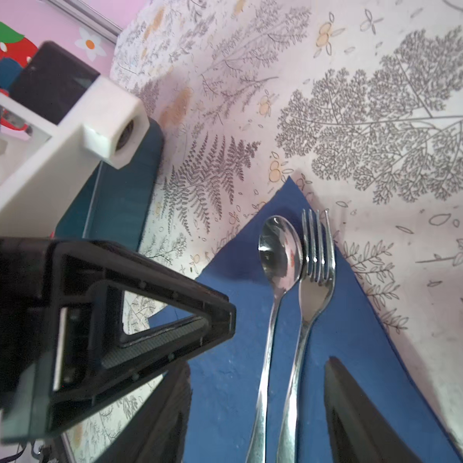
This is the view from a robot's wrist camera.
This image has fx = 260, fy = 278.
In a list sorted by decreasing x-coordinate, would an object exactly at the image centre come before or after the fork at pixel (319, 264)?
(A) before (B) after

(B)

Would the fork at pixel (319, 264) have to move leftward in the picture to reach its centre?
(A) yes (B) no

(A)

